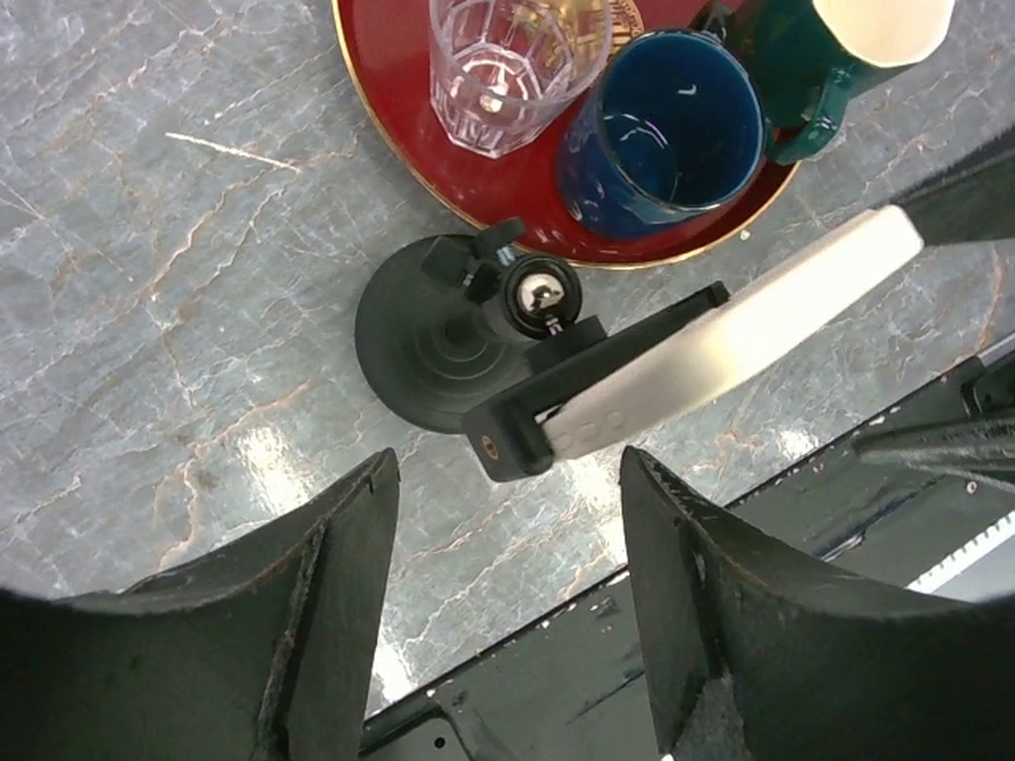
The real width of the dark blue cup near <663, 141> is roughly 11 centimeters.
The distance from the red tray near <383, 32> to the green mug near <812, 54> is 23 centimeters.
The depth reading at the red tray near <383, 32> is 35 centimeters.
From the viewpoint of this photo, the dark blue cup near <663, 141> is 37 centimeters away.
